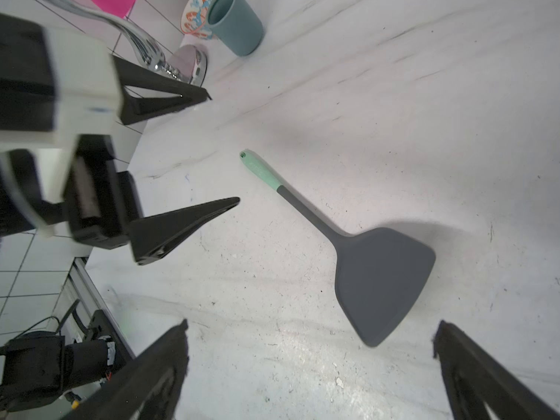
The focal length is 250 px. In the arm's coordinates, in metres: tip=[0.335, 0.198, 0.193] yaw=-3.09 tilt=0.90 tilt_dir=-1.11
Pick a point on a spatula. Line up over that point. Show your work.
Spatula: at (384, 264)
Where the gripper would land: (390, 311)
Error right in the picture ≈ -0.003 m
Error up in the picture ≈ 0.040 m
Picture right, in the arm's axes = (cos(yaw), sin(yaw)) = (cos(-3.09), sin(-3.09)) = (-0.999, -0.052)
Picture up, in the arm's axes = (-sin(yaw), cos(yaw)) = (0.052, -0.999)
Move = error right × picture right + error up × picture up = -0.003 × (-0.999, -0.052) + 0.040 × (0.052, -0.999) = (0.005, -0.040) m
New position = tip + move = (0.335, 0.198) + (0.005, -0.040) = (0.340, 0.158) m
Length of the move = √(0.005² + (-0.040)²) = 0.040 m
Lined up to begin with (within 0.02 m)? 0.040 ≥ 0.02, so no
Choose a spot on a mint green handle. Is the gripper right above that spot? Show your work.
Mint green handle: at (250, 160)
Where the gripper would land: (390, 311)
Error right in the picture ≈ -0.199 m
Error up in the picture ≈ 0.196 m
Picture right, in the arm's axes = (cos(yaw), sin(yaw)) = (cos(-3.09), sin(-3.09)) = (-0.999, -0.052)
Picture up, in the arm's axes = (-sin(yaw), cos(yaw)) = (0.052, -0.999)
Move = error right × picture right + error up × picture up = -0.199 × (-0.999, -0.052) + 0.196 × (0.052, -0.999) = (0.209, -0.185) m
New position = tip + move = (0.335, 0.198) + (0.209, -0.185) = (0.544, 0.013) m
Length of the move = √(0.209² + (-0.185)²) = 0.279 m
Lined up (within 0.02 m)? 0.279 ≥ 0.02, so no
